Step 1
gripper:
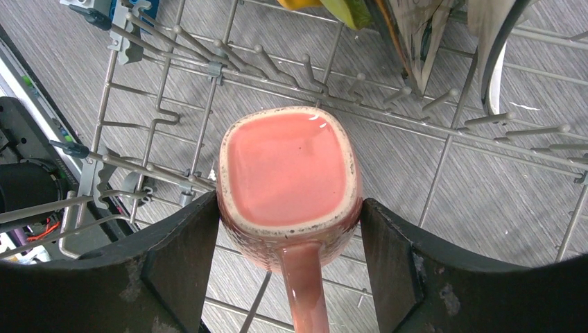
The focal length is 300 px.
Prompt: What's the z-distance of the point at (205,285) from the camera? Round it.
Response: 5 in

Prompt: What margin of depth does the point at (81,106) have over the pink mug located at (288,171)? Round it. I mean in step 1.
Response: 8 in

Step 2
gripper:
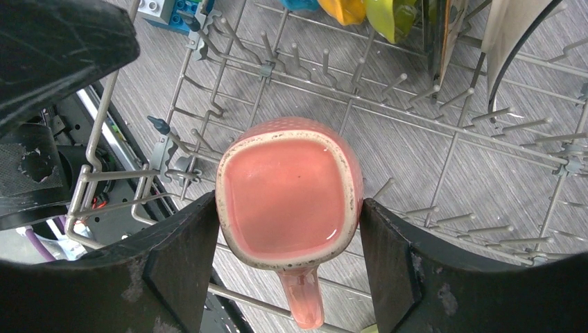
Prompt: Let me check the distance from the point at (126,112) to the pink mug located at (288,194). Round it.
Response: 13 in

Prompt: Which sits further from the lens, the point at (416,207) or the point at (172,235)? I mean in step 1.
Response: the point at (416,207)

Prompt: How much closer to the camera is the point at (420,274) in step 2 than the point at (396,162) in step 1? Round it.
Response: 8 in

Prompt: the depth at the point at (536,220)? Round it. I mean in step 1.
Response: 11 in

